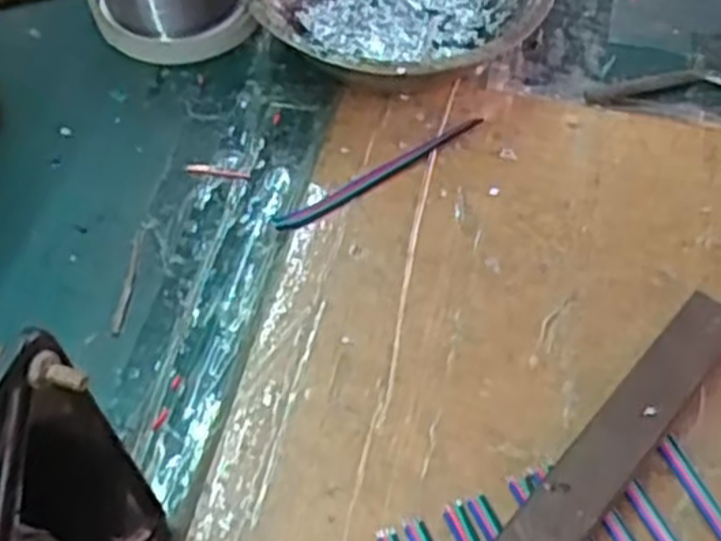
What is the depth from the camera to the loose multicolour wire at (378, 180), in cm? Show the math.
Edges: (277, 231), (482, 122)
True size across the view ≈ 9.0 cm
Size in pixels = sqrt((482 - 277)^2 + (231 - 122)^2) = 232 px
Focal length ≈ 910 px
Distance = focal length * true size / size in pixels = 910 * 9.0 / 232 = 35.3 cm
